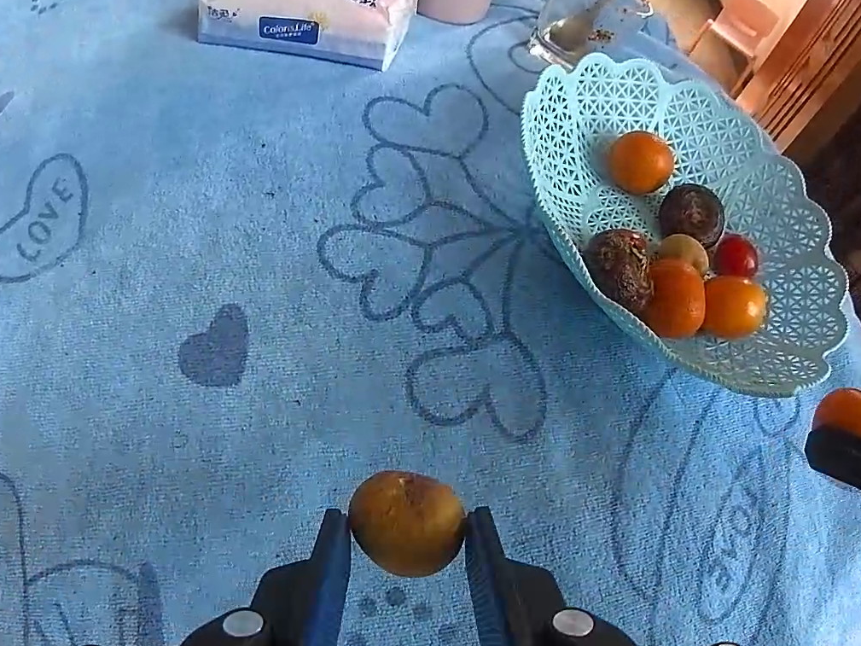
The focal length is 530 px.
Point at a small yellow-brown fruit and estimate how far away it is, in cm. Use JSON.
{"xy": [404, 518], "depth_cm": 12.0}
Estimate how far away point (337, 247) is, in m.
0.233
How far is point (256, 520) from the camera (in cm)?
18.9
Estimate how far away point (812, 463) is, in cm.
15.7
